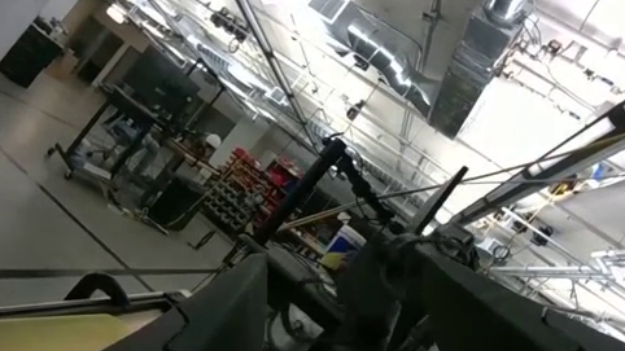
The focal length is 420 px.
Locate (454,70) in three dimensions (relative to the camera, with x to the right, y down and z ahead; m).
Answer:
(0.984, -0.725, 2.955)

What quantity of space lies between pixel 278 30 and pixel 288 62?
0.383 meters

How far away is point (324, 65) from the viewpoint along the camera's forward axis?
5.007m

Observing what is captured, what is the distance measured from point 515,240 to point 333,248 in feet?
13.265

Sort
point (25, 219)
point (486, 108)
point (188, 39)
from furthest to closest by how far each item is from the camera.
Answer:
point (188, 39) > point (486, 108) > point (25, 219)

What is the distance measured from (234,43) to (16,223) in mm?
3354

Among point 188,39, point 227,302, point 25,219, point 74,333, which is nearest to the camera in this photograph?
point 227,302

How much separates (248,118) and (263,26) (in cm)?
106.4

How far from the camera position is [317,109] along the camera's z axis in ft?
16.600

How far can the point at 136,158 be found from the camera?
4.056 m

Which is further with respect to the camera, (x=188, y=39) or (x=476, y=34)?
(x=188, y=39)

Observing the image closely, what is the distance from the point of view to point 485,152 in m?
4.211

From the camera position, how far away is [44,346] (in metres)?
0.403

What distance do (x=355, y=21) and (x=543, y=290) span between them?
3.672 m

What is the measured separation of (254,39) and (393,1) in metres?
2.037

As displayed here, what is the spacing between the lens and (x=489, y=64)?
2.666m

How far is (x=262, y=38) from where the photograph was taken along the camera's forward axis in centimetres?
489.1

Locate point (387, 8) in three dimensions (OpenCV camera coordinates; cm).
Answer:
(60.7, -135.9, 349.8)

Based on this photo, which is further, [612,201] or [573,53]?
[612,201]

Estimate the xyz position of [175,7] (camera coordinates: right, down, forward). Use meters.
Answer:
(-1.573, -1.931, 4.904)

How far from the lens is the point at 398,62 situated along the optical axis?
368.4 centimetres

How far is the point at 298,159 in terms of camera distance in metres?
4.809

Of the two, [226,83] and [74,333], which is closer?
[74,333]
